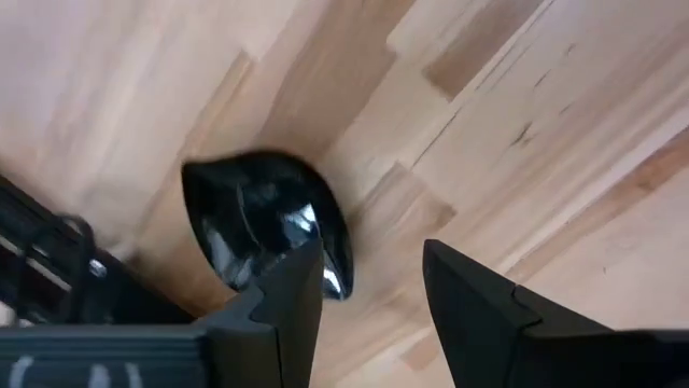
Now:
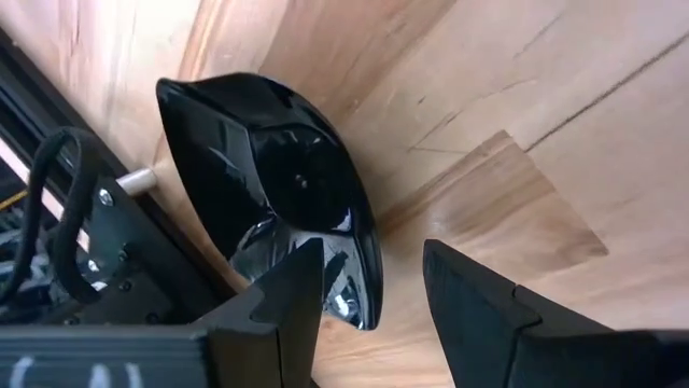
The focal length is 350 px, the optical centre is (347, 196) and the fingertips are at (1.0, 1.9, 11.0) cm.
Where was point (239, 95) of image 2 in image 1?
[251, 166]
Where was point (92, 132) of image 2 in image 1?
[74, 220]
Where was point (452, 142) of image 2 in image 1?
[370, 179]
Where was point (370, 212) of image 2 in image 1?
[338, 219]
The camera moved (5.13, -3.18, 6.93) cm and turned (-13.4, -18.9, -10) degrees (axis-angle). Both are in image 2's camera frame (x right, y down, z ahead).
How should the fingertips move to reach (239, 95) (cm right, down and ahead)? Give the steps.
Same point in image 1: (251, 166)
Lens distortion: small
Without the rotation = (251, 166) rotated by (13.4, 18.9, 10) degrees = (381, 76)
Disparity in x = 381 - 239 = 142 px
Pixels from centre = 381 - 347 = 34 px
Depth = (focal length * move right - pixels from centre * move ahead) / disparity = (350 * 5.13 - 34 * 6.93) / 142 = (1795.5 - 235.62) / 142 = 1559.88 / 142 = 11.0 cm
Right of the camera = (x - centre x) * depth / focal length = (239 - 347) * 11.0 / 350 = -3.4 cm
Down from the camera = (y - centre y) * depth / focal length = (95 - 196) * 11.0 / 350 = -3.2 cm
From the fingertips = (right, down, depth) - fingertips = (-3.4, -3.2, 11.0) - (1.0, 1.9, 11.0) = (-4.4, -5.1, 0.0) cm
Between the fingers? no
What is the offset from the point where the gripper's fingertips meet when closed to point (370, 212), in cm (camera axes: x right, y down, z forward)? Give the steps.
Same point in image 1: (338, 219)
Lens distortion: small
Without the rotation = (338, 219) rotated by (13.4, 18.9, 10) degrees = (461, 144)
Disparity in x = 461 - 370 = 91 px
Pixels from centre = 461 - 347 = 114 px
Depth = (focal length * move right - pixels from centre * move ahead) / disparity = (350 * 5.13 - 114 * 6.93) / 91 = (1795.5 - 790.02) / 91 = 1005.48 / 91 = 11.0 cm
Right of the camera = (x - centre x) * depth / focal length = (370 - 347) * 11.0 / 350 = 0.7 cm
Down from the camera = (y - centre y) * depth / focal length = (212 - 196) * 11.0 / 350 = 0.5 cm
From the fingertips = (right, down, depth) - fingertips = (0.7, 0.5, 11.0) - (1.0, 1.9, 11.0) = (-0.3, -1.4, 0.0) cm
Between the fingers? maybe
